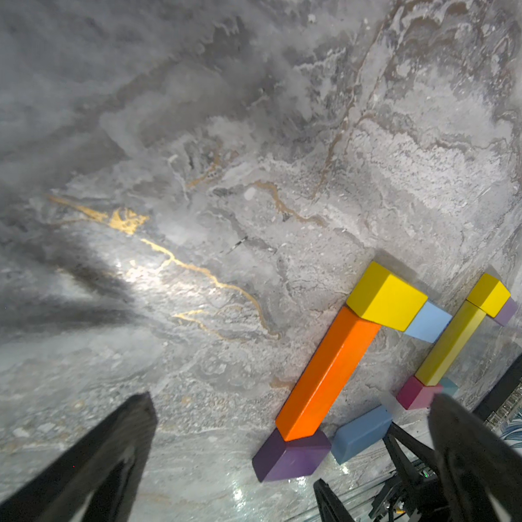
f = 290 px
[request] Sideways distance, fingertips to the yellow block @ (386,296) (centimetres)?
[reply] 5.6 cm right.
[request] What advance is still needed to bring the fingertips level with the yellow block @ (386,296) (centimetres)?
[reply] ~8.0 cm.
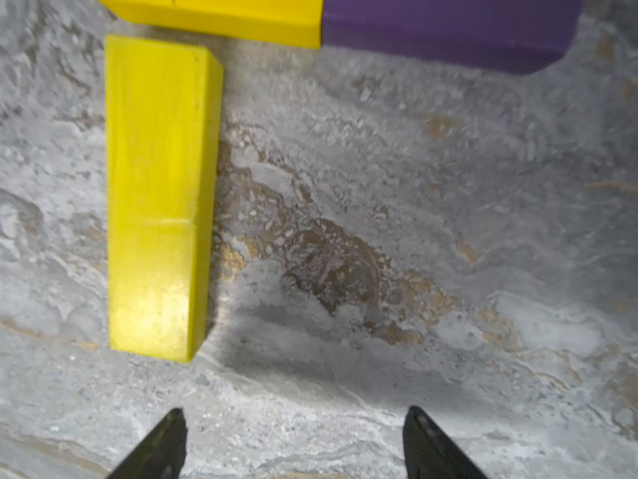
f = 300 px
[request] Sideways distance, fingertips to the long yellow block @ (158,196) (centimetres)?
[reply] 4.2 cm left.
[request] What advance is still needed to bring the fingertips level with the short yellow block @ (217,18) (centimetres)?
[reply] ~3.5 cm.
